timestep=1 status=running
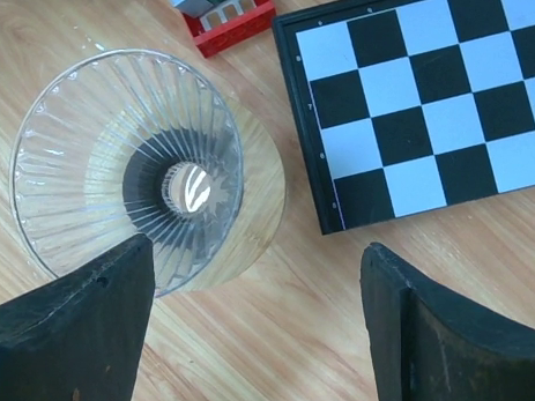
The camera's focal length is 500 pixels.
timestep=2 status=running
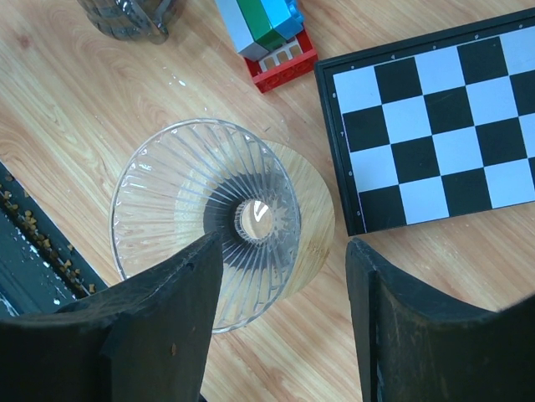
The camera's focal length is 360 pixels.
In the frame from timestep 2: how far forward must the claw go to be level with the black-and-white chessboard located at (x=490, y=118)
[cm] 16.3 cm
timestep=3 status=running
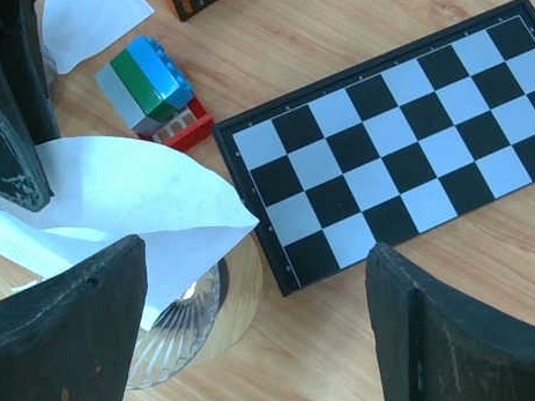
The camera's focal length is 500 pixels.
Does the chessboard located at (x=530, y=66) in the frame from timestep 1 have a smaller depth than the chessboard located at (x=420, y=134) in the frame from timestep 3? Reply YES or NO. YES
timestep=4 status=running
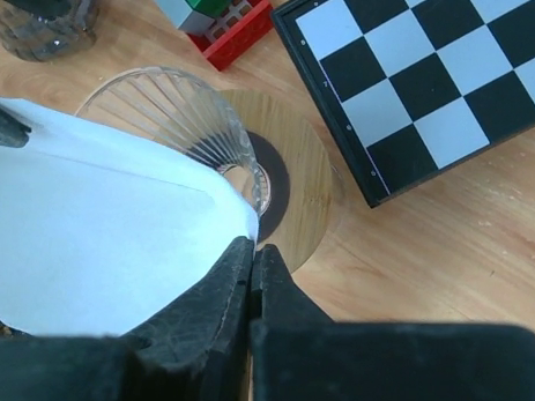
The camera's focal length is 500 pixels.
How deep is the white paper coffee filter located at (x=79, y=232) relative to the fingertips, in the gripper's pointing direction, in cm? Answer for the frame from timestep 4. 1.4 cm
